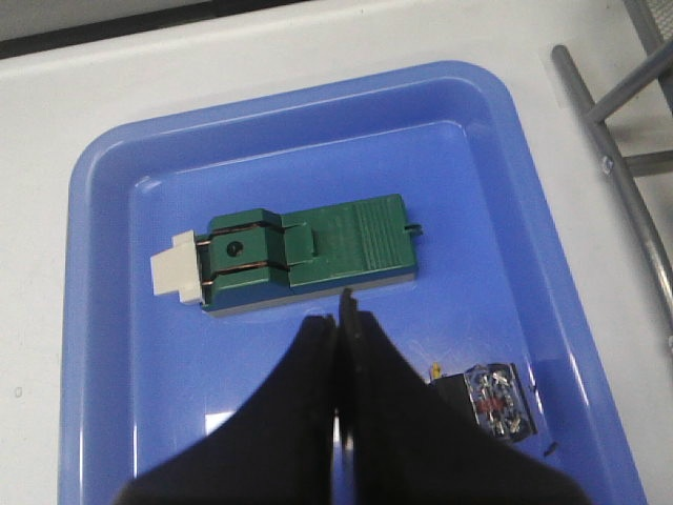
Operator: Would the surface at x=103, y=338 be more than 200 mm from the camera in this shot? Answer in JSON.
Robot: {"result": true}
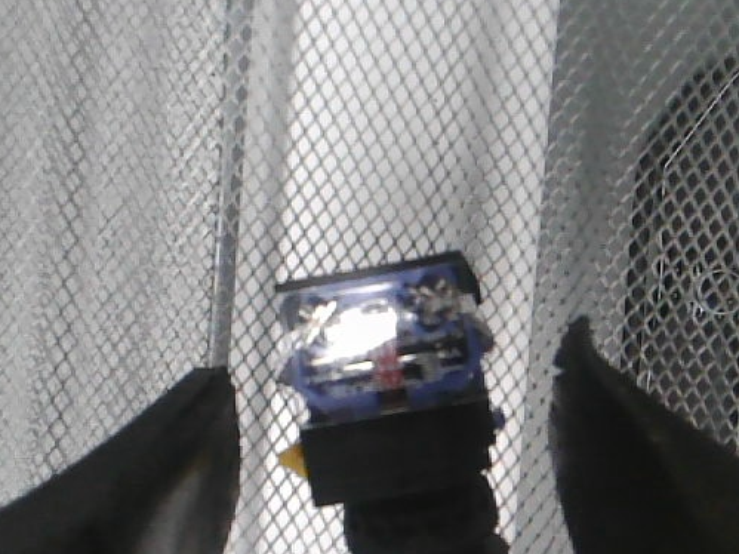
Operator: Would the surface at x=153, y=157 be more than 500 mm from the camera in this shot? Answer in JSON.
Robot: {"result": false}
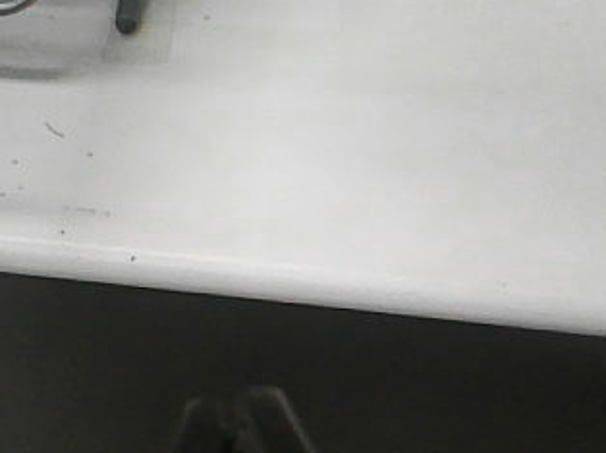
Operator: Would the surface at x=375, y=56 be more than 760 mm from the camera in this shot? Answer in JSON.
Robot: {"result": false}
